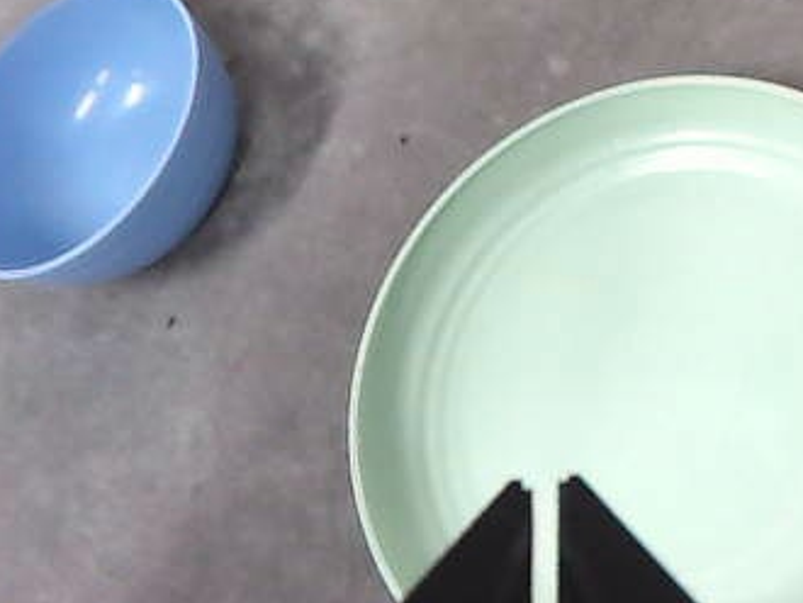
> Would a move to the left bring the gripper in line with the bowl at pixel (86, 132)?
A: No
B: Yes
B: Yes
> How far do the fingertips need to slide left or right to match up with the plate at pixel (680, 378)?
A: right: 1.7 inches
B: left: 1.7 inches
A: right: 1.7 inches
